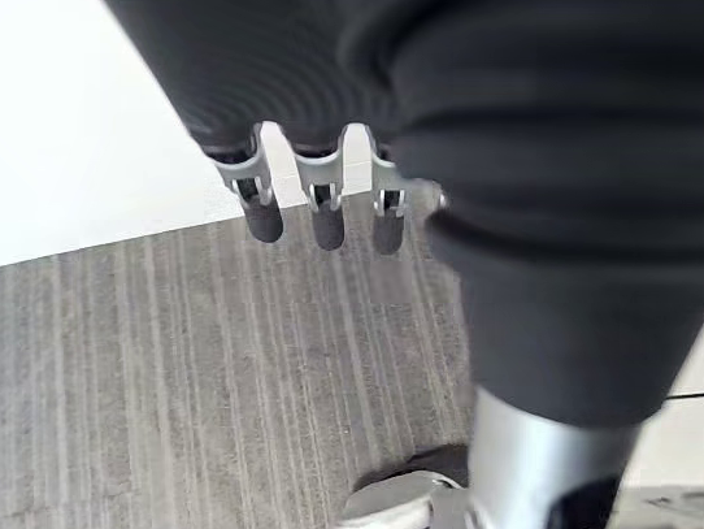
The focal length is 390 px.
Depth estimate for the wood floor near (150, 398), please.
In camera coordinates, the wood floor near (150, 398) has a depth of 60.7 cm.
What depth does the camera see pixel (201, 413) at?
Pixel (201, 413) is at a depth of 59.1 cm.
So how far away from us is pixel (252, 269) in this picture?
The z-distance from the camera to pixel (252, 269) is 64.8 cm.
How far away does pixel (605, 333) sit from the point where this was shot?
The depth of pixel (605, 333) is 7.0 cm.
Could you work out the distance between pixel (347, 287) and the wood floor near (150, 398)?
Straight-line distance, pixel (347, 287) to the wood floor near (150, 398): 34.1 cm.
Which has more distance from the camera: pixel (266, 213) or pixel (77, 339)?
Checking pixel (77, 339) against pixel (266, 213), the farther from the camera turns out to be pixel (77, 339).
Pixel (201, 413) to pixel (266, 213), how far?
distance from pixel (201, 413) to pixel (266, 213) is roughly 52.5 cm
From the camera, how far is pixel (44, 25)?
The photo places pixel (44, 25) at a depth of 37.7 cm.
